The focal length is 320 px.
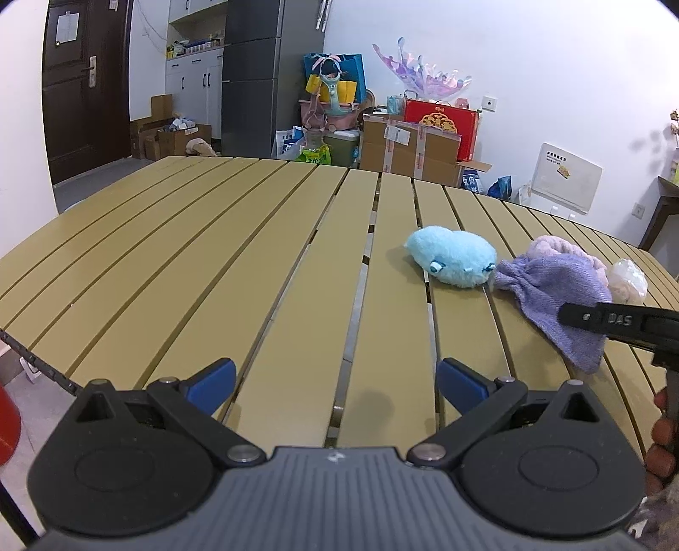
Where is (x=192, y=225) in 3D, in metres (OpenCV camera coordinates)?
(-0.169, -0.066, 0.336)

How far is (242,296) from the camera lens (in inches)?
9.52

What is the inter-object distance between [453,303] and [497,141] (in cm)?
193.3

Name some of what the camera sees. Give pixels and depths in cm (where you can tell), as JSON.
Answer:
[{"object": "slatted yellow table", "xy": [212, 263], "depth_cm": 27.7}, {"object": "red gift box", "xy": [441, 123], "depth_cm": 144.4}, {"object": "crumpled clear plastic wad", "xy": [627, 279]}, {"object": "purple cloth pouch", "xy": [556, 297], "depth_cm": 22.9}, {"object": "blue plush toy", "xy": [451, 263], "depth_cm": 26.4}, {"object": "grey fridge", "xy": [250, 80], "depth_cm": 177.1}]

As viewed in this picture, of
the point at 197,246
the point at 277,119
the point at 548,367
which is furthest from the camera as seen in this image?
the point at 277,119

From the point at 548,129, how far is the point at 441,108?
76.2 centimetres

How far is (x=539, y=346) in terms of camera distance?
0.221m

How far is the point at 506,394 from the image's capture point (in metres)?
0.083

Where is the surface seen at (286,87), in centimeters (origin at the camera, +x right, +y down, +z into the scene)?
(-34.2, -129.7, 180.3)

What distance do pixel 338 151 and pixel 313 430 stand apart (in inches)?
80.05

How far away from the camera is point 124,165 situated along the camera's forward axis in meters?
2.351

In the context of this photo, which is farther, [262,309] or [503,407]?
[262,309]

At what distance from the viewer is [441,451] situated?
0.059 m

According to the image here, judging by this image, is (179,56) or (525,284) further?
(179,56)

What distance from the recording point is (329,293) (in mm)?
257

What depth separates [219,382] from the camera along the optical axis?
0.376 ft

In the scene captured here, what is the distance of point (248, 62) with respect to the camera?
1705mm

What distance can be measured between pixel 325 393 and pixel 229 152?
2.396m
